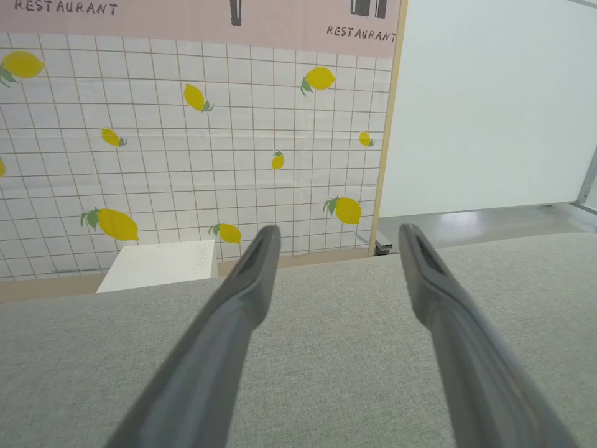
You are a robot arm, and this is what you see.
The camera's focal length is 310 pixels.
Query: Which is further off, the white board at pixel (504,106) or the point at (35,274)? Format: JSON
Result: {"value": "white board at pixel (504,106)"}
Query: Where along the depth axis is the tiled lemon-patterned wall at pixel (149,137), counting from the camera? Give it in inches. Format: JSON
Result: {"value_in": 27.5}
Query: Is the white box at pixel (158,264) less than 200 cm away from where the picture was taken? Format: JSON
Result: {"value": true}
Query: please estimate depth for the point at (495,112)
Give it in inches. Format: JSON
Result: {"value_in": 40.8}
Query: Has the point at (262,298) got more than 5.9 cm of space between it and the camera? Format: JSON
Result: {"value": true}
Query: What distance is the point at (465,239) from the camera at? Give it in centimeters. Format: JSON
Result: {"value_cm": 114.2}
